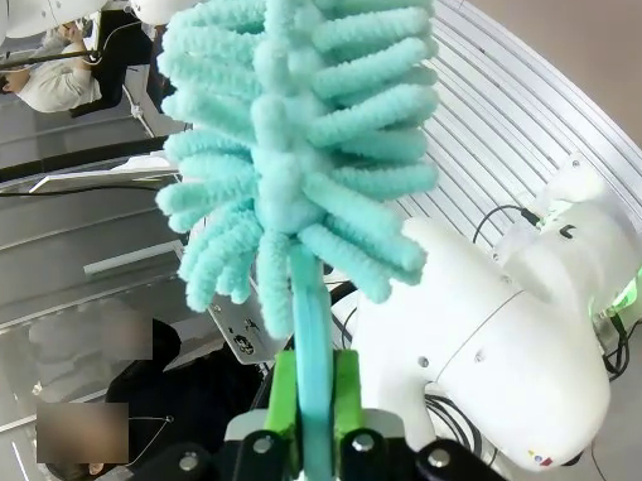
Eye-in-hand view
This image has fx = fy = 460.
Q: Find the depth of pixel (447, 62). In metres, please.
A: About 0.703 m from the camera.
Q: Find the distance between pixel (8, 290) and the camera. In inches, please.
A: Roughly 99.0 in from the viewpoint.
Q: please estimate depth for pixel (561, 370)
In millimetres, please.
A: It's roughly 302 mm from the lens.
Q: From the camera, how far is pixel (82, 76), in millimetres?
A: Around 2392 mm.
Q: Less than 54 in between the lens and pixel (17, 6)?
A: yes
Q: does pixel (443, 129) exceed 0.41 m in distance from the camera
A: yes
